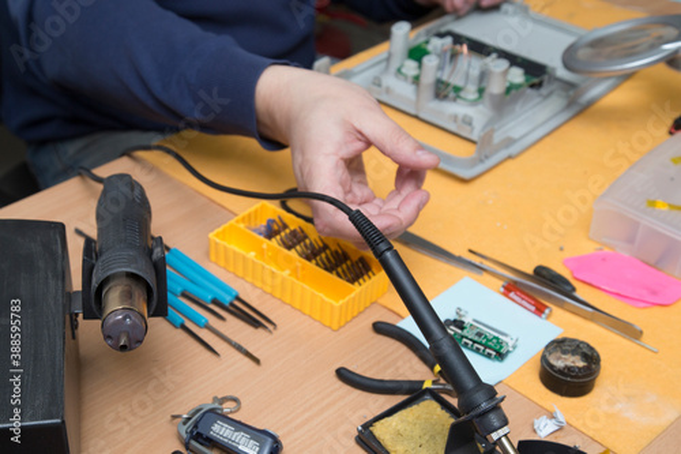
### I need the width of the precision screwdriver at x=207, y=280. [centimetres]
About 1.0 cm.

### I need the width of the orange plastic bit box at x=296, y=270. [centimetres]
About 6.5 cm.

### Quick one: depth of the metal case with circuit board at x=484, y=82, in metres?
About 1.171 m.

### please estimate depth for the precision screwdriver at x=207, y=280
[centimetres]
About 95.8 cm.

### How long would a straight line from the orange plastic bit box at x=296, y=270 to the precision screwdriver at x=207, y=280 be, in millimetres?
About 74 mm.

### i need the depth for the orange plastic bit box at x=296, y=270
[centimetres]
About 94.8 cm.

